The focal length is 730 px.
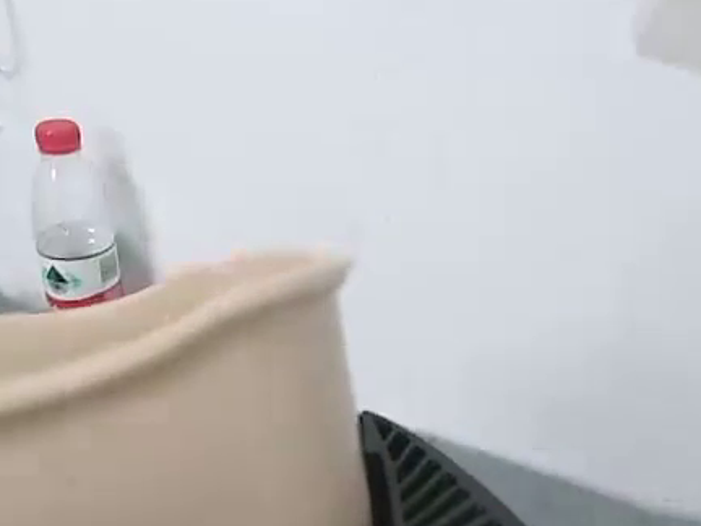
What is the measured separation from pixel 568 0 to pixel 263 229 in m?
0.312

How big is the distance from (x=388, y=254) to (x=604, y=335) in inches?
7.12

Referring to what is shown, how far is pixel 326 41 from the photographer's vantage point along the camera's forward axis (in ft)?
1.803

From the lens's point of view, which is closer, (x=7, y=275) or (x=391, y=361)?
(x=391, y=361)

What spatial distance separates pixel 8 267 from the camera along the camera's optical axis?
0.810 metres

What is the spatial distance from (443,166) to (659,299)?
185mm

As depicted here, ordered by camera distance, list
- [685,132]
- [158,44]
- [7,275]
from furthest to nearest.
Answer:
[7,275], [158,44], [685,132]

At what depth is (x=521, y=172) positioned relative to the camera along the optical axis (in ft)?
1.737

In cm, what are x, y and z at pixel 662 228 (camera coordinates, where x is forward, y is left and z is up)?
(50.4, -21.6, 2.4)

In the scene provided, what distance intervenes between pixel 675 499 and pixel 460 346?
21.0 centimetres

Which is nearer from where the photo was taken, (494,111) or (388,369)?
(494,111)

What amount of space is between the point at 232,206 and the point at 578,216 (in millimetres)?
297

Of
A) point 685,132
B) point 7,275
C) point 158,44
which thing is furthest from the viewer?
point 7,275

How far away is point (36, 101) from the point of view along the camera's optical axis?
2.279 feet

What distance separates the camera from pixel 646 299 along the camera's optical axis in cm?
53.1

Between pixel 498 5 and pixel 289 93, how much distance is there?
0.176 m

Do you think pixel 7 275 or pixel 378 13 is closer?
pixel 378 13

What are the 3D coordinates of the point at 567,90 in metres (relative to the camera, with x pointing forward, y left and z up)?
(0.492, -0.145, 0.115)

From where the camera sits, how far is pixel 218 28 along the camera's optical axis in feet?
1.911

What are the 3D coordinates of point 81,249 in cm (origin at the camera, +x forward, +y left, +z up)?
(66.2, 23.8, 1.2)

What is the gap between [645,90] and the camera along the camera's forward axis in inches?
18.58

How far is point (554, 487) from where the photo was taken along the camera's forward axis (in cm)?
58.6

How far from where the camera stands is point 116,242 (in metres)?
0.689
